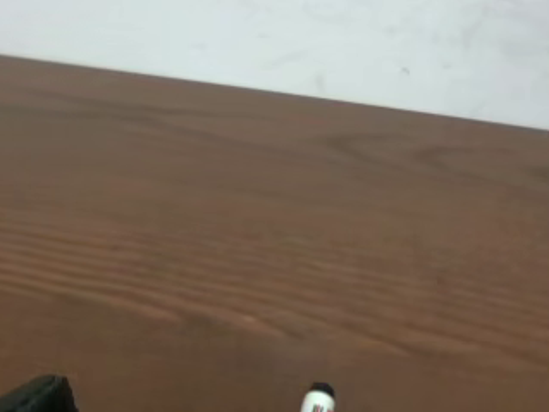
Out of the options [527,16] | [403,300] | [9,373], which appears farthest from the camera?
[527,16]

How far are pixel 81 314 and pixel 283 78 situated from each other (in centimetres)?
36.6

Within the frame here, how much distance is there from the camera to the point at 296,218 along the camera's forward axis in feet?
1.403

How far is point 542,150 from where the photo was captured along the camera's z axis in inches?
21.42

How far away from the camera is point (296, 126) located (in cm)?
55.9

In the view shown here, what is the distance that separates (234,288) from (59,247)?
123mm

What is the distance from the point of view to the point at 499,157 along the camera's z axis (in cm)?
52.5

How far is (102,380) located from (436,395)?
0.580ft

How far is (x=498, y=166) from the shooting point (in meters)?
0.512

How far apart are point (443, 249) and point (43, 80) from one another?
1.502 feet

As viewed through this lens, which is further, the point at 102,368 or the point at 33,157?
the point at 33,157

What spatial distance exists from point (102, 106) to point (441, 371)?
0.419 metres

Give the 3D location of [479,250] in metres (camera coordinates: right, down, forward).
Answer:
(0.153, 0.033, 0.403)

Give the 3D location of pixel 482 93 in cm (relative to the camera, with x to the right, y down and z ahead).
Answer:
(22.2, -11.9, 57.7)

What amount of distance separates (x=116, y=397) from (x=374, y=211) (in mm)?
238

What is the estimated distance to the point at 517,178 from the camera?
0.495m

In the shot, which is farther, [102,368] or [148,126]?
[148,126]

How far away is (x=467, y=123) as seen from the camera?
58.9cm

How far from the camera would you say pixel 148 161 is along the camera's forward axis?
489 millimetres

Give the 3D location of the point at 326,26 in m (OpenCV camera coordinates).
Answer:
(0.055, -0.185, 0.576)

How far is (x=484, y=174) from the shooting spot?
1.633ft

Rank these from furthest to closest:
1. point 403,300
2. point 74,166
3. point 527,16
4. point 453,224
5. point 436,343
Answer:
point 527,16, point 74,166, point 453,224, point 403,300, point 436,343

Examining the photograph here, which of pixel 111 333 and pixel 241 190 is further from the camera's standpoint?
pixel 241 190
